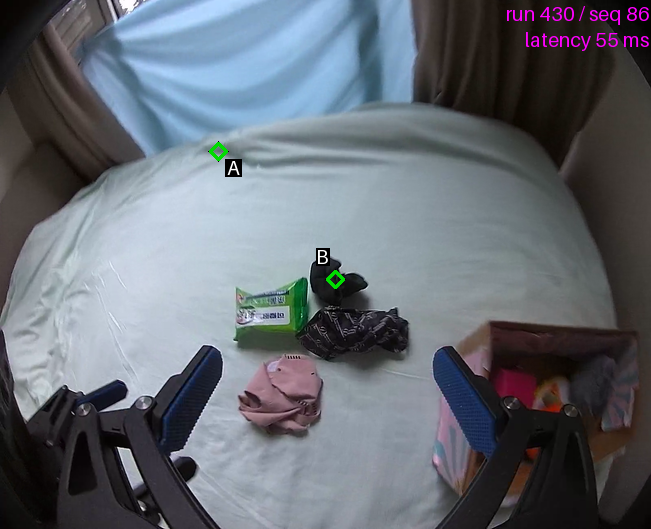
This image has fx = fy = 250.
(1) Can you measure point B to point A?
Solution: I get 48.5 cm.
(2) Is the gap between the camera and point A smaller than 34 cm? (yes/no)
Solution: No.
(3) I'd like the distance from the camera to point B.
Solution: The depth is 31.3 cm.
